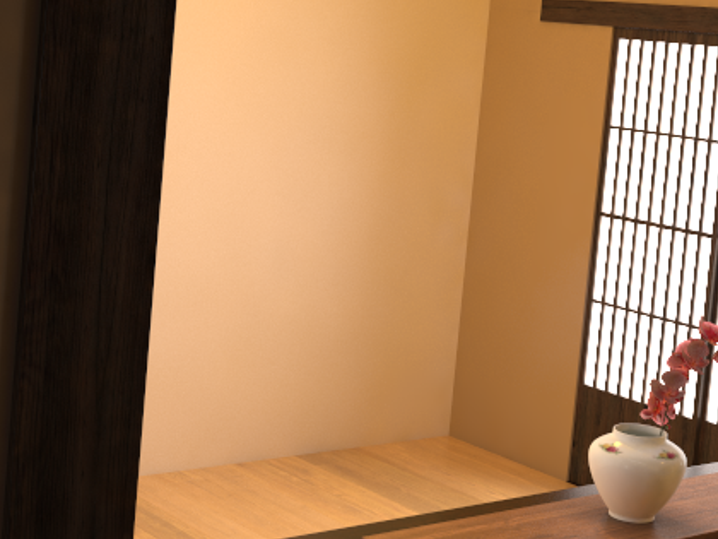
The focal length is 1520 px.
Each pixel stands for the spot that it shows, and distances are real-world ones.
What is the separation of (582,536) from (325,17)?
4.01m

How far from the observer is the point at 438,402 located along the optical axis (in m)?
7.26

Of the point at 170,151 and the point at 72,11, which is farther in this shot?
the point at 170,151

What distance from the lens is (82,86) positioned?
6.28ft

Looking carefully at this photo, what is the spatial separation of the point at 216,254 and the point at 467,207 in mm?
1389

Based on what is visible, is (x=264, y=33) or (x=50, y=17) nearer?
(x=50, y=17)

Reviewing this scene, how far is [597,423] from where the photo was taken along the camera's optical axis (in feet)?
21.6

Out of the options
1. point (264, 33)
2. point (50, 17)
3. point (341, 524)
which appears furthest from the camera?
point (264, 33)

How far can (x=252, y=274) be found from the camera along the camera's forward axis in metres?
6.47

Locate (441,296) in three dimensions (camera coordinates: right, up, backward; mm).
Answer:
(392, -127, -7152)

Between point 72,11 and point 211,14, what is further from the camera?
point 211,14

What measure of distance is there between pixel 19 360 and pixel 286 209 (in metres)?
4.60

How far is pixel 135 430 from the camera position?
2.05 meters

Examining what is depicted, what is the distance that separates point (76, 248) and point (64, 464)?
281 mm

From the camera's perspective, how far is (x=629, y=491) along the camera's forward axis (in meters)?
2.87

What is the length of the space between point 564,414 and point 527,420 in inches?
9.5

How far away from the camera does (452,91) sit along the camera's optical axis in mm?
6969

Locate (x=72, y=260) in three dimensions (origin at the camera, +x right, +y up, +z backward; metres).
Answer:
(-0.36, 0.01, -1.95)

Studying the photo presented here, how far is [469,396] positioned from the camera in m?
7.21

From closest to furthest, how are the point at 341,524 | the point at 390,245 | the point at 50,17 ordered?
the point at 50,17 → the point at 341,524 → the point at 390,245

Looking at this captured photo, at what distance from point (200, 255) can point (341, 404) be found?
41.7 inches

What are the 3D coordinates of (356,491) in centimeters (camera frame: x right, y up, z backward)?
(-1, -91, -632)

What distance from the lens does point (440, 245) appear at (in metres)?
7.09
